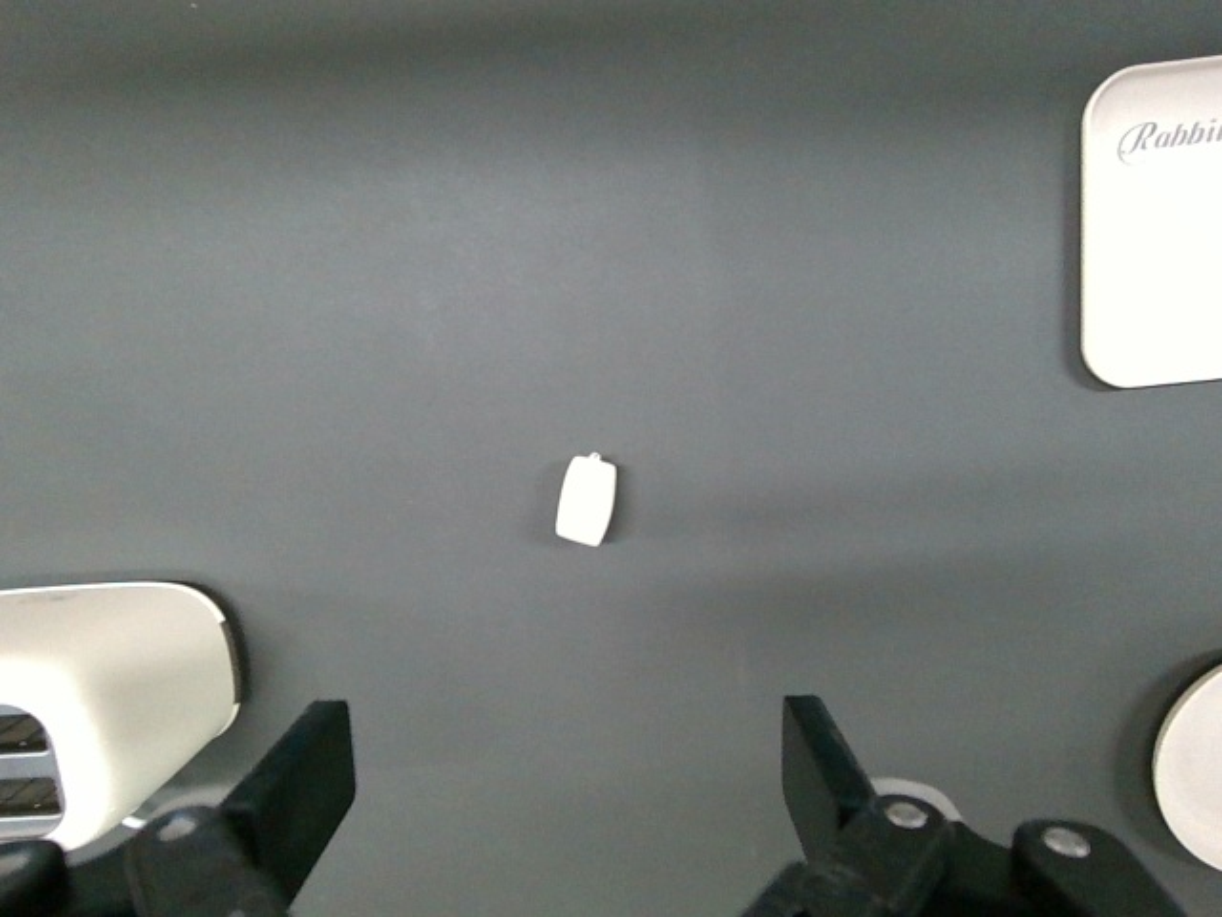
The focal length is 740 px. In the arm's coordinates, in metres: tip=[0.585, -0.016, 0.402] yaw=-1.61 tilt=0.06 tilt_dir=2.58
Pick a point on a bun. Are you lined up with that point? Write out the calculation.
Bun: at (589, 501)
Where the gripper would land: (618, 476)
Error right in the image ≈ -0.022 m
Error up in the image ≈ -0.017 m
Image right, in the arm's axes = (cos(yaw), sin(yaw)) = (cos(-1.61), sin(-1.61)) = (-0.039, -0.999)
Image up, in the arm's axes = (-sin(yaw), cos(yaw)) = (0.999, -0.039)
Move = error right × image right + error up × image up = -0.022 × (-0.039, -0.999) + (-0.017) × (0.999, -0.039) = (-0.016, 0.023) m
New position = tip + move = (0.585, -0.016) + (-0.016, 0.023) = (0.569, 0.007) m
Distance to move = √((-0.016)² + 0.023²) = 0.028 m
Lined up (within 0.02 m)? 0.028 ≥ 0.02, so no
